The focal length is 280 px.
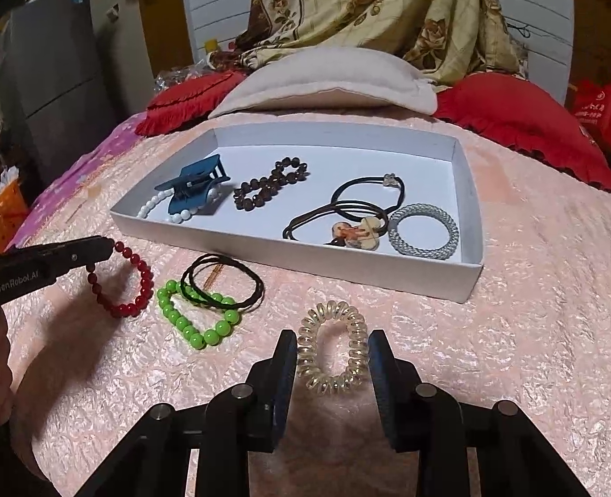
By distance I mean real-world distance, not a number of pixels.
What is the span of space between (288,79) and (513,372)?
51.4cm

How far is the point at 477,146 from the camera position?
0.32 metres

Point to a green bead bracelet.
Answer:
(191,332)

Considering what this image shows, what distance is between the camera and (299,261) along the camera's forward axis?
177 mm

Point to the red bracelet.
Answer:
[146, 285]

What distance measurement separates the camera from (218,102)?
20.39 inches

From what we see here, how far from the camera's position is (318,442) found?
10.6 cm

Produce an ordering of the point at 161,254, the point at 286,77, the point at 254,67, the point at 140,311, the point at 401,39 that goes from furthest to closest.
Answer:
the point at 254,67 → the point at 401,39 → the point at 286,77 → the point at 161,254 → the point at 140,311

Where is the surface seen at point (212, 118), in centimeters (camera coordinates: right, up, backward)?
(-19.4, 27.0, -50.3)

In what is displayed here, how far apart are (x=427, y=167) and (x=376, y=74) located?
0.715ft

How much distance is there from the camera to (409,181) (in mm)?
253

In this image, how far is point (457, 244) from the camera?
0.596 ft

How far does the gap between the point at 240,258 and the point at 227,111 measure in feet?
1.36

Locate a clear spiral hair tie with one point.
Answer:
[329, 387]

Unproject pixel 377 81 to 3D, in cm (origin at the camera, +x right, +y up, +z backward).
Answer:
(10.7, 26.8, -37.0)

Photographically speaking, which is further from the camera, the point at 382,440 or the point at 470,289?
the point at 470,289

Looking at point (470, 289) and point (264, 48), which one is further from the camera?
point (264, 48)

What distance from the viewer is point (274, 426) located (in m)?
0.07

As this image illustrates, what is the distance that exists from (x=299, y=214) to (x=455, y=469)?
21.0cm

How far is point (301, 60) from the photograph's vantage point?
442mm
